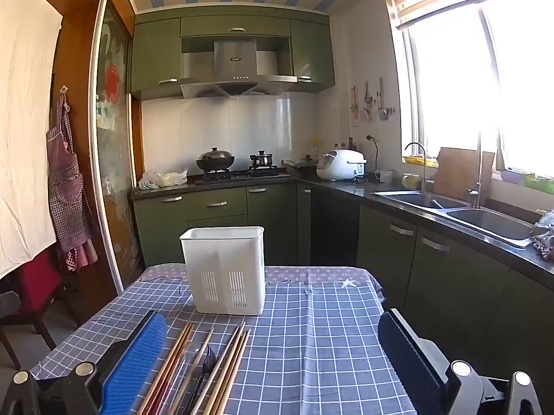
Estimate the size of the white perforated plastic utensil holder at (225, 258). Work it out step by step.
Actual span ~ 16.2 cm
Edges: (222, 227), (224, 313)
Span in the image = sqrt((224 - 222)**2 + (313 - 227)**2) = 86 px
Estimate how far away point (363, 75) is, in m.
1.674
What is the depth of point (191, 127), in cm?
215.2
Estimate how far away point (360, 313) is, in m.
0.462
